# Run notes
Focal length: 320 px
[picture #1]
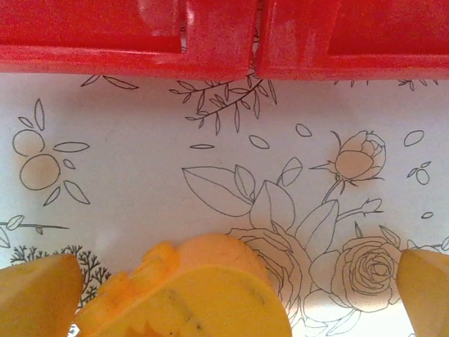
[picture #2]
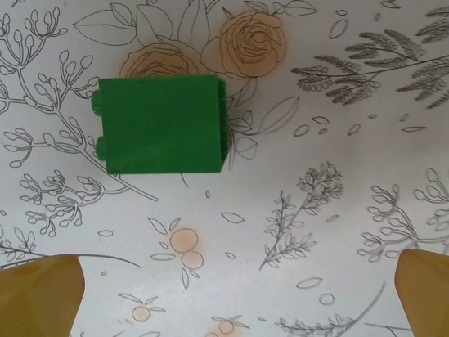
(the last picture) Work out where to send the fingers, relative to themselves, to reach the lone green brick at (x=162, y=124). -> 2.5 centimetres to the left, 3.5 centimetres up and 2.6 centimetres forward.
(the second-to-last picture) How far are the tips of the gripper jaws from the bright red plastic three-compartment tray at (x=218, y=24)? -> It's 6.7 centimetres.
